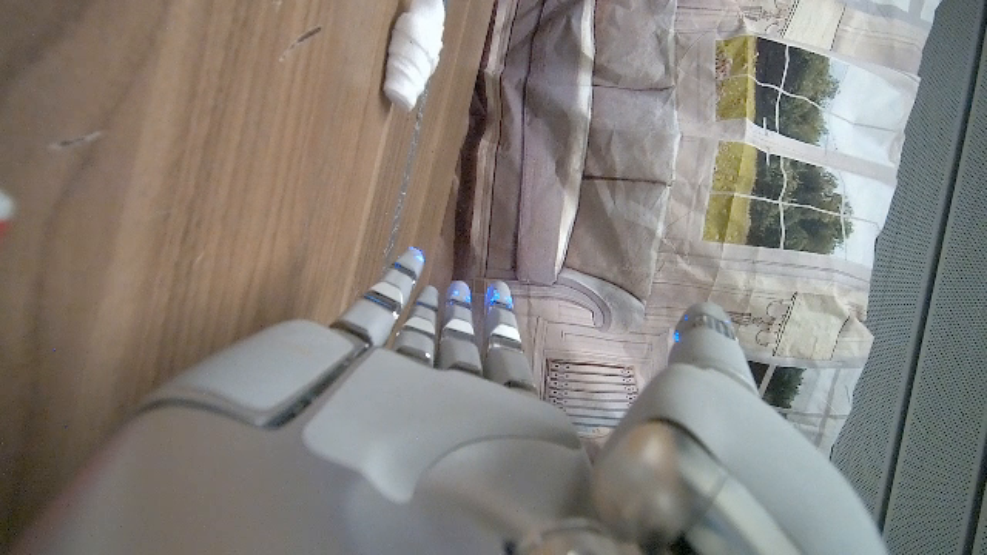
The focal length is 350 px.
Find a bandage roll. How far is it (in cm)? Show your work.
Position in the image: (418, 47)
Edge pixels: (388, 47), (438, 58)
Size in pixels = sqrt((438 - 388)^2 + (58 - 47)^2) = 51 px
Actual size ≈ 3.6 cm
Depth = focal length * actual size / size in pixels = 350 * 3.6 / 51 = 24.7 cm
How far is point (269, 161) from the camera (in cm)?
16.2
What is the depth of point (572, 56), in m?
0.63
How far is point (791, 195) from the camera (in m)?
0.58
